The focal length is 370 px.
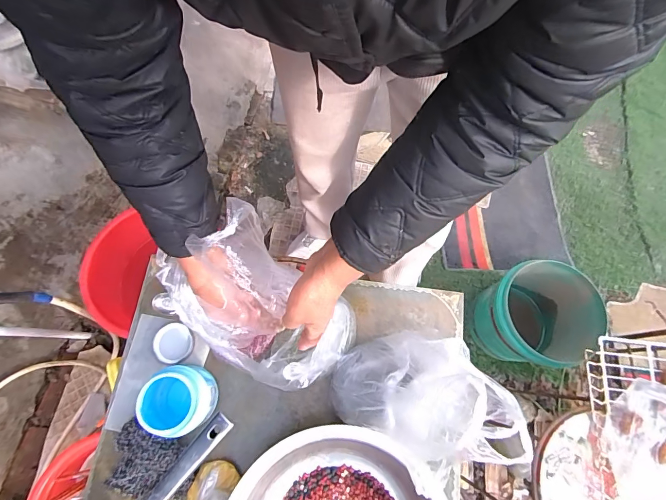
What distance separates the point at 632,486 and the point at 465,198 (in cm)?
68.2

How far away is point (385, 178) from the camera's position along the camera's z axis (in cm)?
36.4

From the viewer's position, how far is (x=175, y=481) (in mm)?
505

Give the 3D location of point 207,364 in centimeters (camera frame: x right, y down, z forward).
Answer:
(-21.8, 19.9, 65.1)

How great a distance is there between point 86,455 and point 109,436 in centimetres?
44.9

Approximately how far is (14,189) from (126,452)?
114.6cm

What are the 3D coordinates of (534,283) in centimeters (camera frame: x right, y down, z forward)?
(59.3, 9.9, 109.6)

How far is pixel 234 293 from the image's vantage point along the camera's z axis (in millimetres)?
528

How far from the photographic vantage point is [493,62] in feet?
0.894

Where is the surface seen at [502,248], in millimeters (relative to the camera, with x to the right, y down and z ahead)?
(581, -4, 1276)

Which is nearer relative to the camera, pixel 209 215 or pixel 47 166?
pixel 209 215

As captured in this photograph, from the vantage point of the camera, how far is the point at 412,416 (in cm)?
50.0

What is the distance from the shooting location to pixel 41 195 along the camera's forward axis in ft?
4.173

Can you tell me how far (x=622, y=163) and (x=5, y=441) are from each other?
2200 millimetres

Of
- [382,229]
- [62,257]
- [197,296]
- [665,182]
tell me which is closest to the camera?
[382,229]

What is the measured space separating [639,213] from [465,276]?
0.735 m

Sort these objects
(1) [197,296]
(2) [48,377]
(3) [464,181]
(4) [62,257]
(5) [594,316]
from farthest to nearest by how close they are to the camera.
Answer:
(4) [62,257], (2) [48,377], (5) [594,316], (1) [197,296], (3) [464,181]

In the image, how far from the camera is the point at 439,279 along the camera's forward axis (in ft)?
3.993

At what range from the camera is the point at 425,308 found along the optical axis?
0.696 metres

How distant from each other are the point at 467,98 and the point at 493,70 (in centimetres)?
3.2

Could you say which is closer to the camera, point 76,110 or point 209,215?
point 76,110

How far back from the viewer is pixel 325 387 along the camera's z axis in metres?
0.642

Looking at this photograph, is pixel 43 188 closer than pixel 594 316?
No
